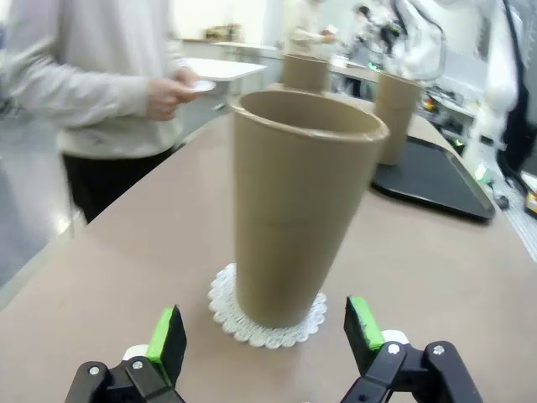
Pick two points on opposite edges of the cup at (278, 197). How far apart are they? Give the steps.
Physical size ≈ 15.5 cm
Edges: (237, 296), (321, 94)
Size in pixels = √((321 - 237)² + (296 - 94)²) = 219 px
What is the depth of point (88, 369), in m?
0.078
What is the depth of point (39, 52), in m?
0.361
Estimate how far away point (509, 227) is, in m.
0.406
